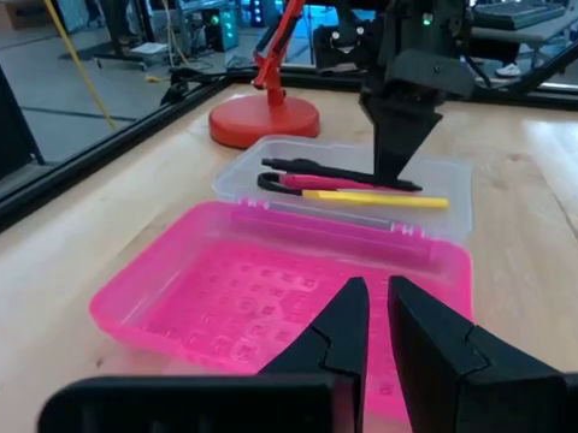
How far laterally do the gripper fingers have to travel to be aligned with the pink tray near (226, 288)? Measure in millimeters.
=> Left: 96 mm.
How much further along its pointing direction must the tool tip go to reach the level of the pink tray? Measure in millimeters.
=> 166 mm.
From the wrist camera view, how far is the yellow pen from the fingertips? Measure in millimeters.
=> 273 mm.
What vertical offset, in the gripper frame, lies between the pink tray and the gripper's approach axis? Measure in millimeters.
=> Down: 96 mm.
